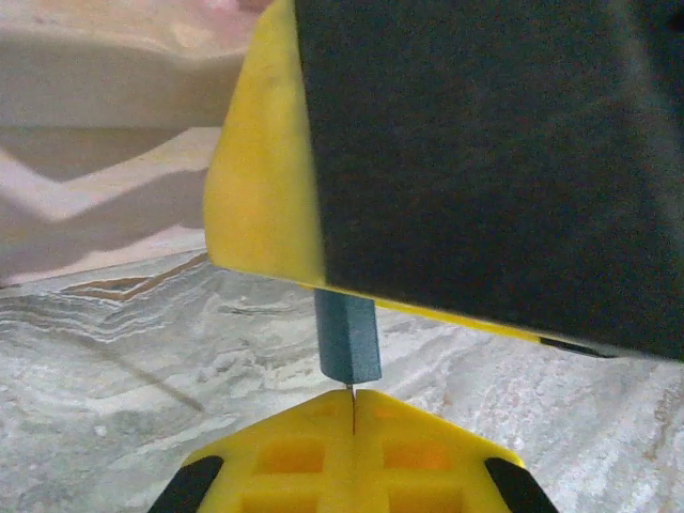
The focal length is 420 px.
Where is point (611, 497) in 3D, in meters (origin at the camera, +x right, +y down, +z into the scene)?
(0.115, 0.105, 0.181)

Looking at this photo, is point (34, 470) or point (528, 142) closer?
point (528, 142)

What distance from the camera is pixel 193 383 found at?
0.400ft

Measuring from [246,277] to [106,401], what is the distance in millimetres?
54

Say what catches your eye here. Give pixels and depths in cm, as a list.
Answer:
- teal padlock (347, 337): 8.6 cm

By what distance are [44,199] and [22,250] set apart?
0.017m

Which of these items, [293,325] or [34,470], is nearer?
[34,470]

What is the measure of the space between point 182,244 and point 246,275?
0.075 feet

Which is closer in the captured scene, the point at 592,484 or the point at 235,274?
the point at 235,274

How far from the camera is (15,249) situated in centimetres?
11.4

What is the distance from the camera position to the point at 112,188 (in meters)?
0.132

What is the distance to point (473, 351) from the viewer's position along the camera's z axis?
177 millimetres

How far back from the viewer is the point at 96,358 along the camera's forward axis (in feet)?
0.370

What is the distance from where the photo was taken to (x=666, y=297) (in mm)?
34

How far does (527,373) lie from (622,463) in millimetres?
65

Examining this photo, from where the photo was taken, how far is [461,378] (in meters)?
0.168

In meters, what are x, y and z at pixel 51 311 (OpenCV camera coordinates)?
(-0.080, 0.015, 0.112)

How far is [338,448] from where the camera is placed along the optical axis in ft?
0.218
